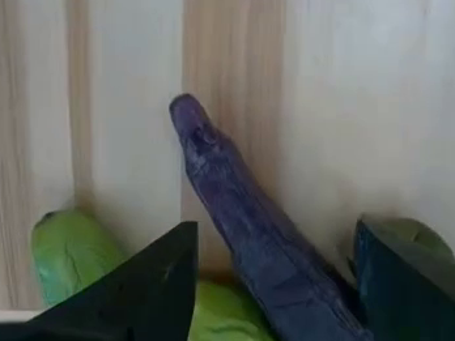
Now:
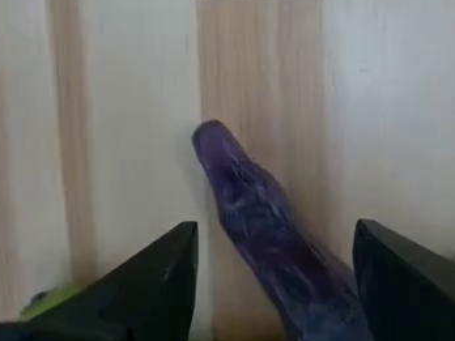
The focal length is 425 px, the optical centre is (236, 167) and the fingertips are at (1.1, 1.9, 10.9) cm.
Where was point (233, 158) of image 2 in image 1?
[199, 126]
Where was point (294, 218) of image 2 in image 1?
[245, 174]
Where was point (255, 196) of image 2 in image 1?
[213, 156]
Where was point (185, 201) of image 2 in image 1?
[163, 151]
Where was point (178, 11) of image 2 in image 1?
out of view
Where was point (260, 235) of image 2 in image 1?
[215, 183]
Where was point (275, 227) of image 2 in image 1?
[228, 178]
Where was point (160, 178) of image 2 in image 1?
[145, 131]
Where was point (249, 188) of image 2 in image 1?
[209, 149]
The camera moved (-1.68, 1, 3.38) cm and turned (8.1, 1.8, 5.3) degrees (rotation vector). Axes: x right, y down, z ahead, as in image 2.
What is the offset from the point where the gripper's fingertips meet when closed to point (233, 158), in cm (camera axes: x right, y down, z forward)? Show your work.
In image 1: (199, 126)
Lens distortion: small
Without the rotation = (199, 126) rotated by (-8.1, -1.8, -5.3) degrees = (185, 190)
Shift in x = 185 − 233 = -48 px
Pixels from centre = 185 − 236 = -51 px
Depth = (focal length × move right − pixels from centre × move ahead) / shift = (425 × (-1.68) − (-51) × 3.38) / (-48) = (-714 − (-172.38)) / (-48) = -541.62 / (-48) = 11.3 cm
Right of the camera = (x − centre x) × depth / focal length = (233 − 236) × 11.3 / 425 = -0.1 cm
Down from the camera = (y − centre y) × depth / focal length = (158 − 167) × 11.3 / 425 = -0.2 cm
From the fingertips = (right, down, depth) − fingertips = (-0.1, -0.2, 11.3) − (1.1, 1.9, 10.9) = (-1.2, -2.1, 0.4) cm
Between the fingers? no
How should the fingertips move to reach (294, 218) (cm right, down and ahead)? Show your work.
In image 1: (245, 174)
Lens distortion: small
Without the rotation = (245, 174) rotated by (-8.1, -1.8, -5.3) degrees = (235, 234)
Shift in x = 235 − 294 = -59 px
Pixels from centre = 235 − 236 = -1 px
Depth = (focal length × move right − pixels from centre × move ahead) / shift = (425 × (-1.68) − (-1) × 3.38) / (-59) = (-714 − (-3.38)) / (-59) = -710.62 / (-59) = 12.0 cm
Right of the camera = (x − centre x) × depth / focal length = (294 − 236) × 12.0 / 425 = 1.6 cm
Down from the camera = (y − centre y) × depth / focal length = (218 − 167) × 12.0 / 425 = 1.4 cm
From the fingertips = (right, down, depth) − fingertips = (1.6, 1.4, 12.0) − (1.1, 1.9, 10.9) = (0.5, -0.5, 1.1) cm
Between the fingers? maybe
